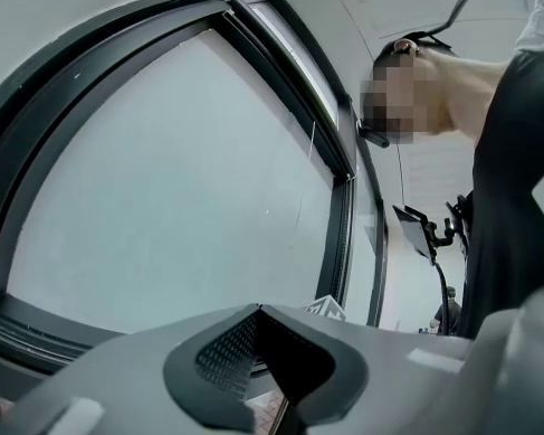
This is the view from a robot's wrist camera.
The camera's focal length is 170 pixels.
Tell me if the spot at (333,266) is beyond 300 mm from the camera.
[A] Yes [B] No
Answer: [A] Yes
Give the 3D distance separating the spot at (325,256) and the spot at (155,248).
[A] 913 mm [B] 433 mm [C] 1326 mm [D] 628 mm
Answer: [D] 628 mm
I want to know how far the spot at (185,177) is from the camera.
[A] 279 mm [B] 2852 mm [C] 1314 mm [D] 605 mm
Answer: [A] 279 mm
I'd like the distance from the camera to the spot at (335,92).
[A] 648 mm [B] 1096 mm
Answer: [B] 1096 mm
